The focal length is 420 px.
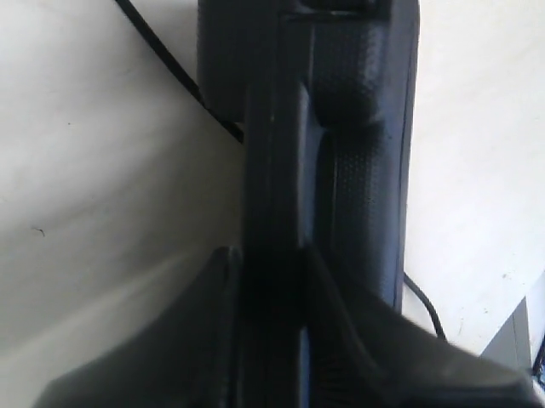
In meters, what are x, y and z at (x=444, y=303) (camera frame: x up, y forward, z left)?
(-0.119, 0.425, -0.174)

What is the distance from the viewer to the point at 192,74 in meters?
0.246

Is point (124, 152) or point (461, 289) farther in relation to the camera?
point (461, 289)

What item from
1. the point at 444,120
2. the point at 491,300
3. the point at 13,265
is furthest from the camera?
the point at 491,300

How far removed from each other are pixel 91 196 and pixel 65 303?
0.188ft

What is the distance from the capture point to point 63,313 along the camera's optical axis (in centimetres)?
22.1

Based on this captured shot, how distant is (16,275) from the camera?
0.678 feet

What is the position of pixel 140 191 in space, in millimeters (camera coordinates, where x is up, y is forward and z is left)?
(-4, 237, 74)

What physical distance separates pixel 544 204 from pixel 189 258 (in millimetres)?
478

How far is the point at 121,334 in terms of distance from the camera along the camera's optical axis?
23.9 centimetres

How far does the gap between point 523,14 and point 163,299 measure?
46.4cm

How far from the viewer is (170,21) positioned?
236 millimetres

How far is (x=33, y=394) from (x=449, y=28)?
0.410 metres

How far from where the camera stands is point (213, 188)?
262mm

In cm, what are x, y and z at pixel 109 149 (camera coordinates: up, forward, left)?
(1.9, 22.5, 8.6)

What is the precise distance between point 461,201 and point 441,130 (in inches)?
3.21

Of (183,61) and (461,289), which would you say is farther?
(461,289)

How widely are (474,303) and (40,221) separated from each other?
0.433 meters

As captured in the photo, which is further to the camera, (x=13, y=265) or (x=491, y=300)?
(x=491, y=300)

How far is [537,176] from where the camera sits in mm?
512

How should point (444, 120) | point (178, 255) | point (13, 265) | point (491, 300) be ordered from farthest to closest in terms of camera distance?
point (491, 300), point (444, 120), point (178, 255), point (13, 265)

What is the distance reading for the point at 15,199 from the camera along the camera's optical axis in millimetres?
203

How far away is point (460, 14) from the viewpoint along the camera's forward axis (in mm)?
388
